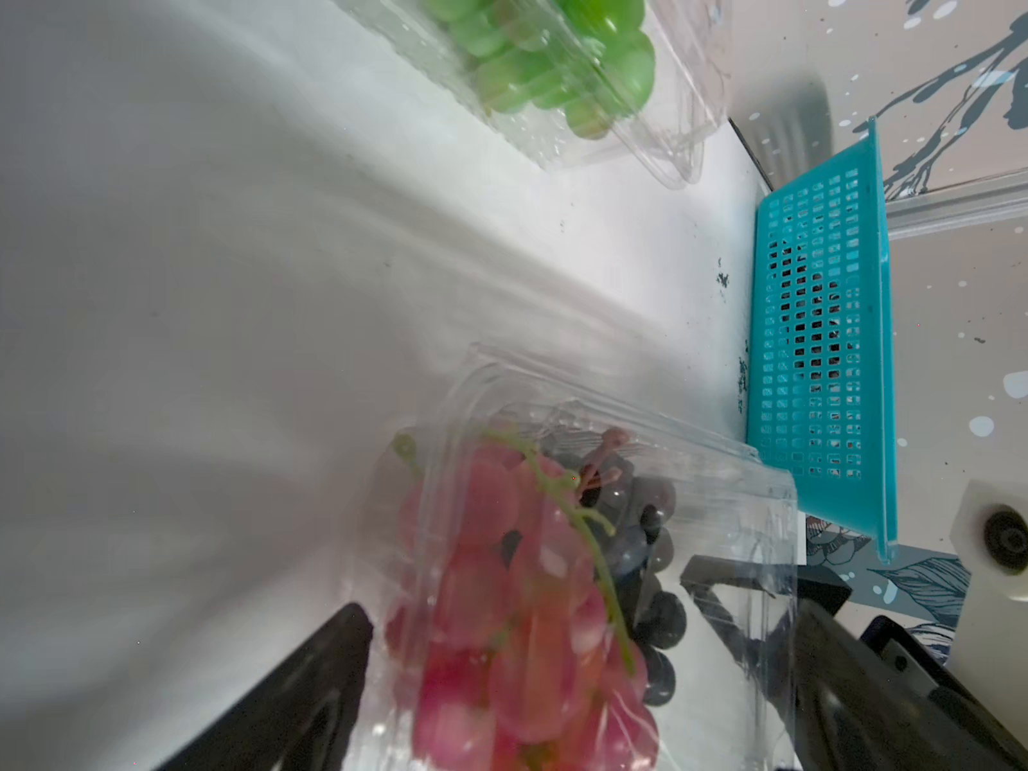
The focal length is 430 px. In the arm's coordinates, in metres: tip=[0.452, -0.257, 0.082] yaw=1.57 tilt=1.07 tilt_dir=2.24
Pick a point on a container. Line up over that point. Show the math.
Container: pixel (420, 721)
Spot straight below the gripper: (411, 570)
Offset right in the picture ≈ -0.024 m (as if seen from straight overhead; perspective puts the point's pixel right of the landing spot)
Offset up in the picture ≈ -0.014 m
Picture right, in the arm's axes = (cos(yaw), sin(yaw)) = (cos(1.57), sin(1.57)) = (0.001, 1.000)
Picture up, in the arm's axes = (-sin(yaw), cos(yaw)) = (-1.000, 0.001)
Move = offset right × picture right + offset up × picture up = -0.024 × (0.001, 1.000) + (-0.014) × (-1.000, 0.001) = (0.014, -0.024) m
New position = tip + move = (0.452, -0.257) + (0.014, -0.024) = (0.466, -0.281) m
Length of the move = √(0.014² + (-0.024)²) = 0.028 m
Lined up already (within 0.02 m)? 0.028 ≥ 0.02, so no
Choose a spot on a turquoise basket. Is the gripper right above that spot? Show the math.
Turquoise basket: pixel (822, 338)
Spot straight below the gripper: (411, 570)
Offset right in the picture ≈ 0.327 m
Offset up in the picture ≈ 0.107 m
Picture right, in the arm's axes = (cos(yaw), sin(yaw)) = (cos(1.57), sin(1.57)) = (0.001, 1.000)
Picture up, in the arm's axes = (-sin(yaw), cos(yaw)) = (-1.000, 0.001)
Move = offset right × picture right + offset up × picture up = 0.327 × (0.001, 1.000) + 0.107 × (-1.000, 0.001) = (-0.107, 0.327) m
New position = tip + move = (0.452, -0.257) + (-0.107, 0.327) = (0.345, 0.070) m
Length of the move = √((-0.107)² + 0.327²) = 0.344 m
Lined up (within 0.02 m)? 0.344 ≥ 0.02, so no
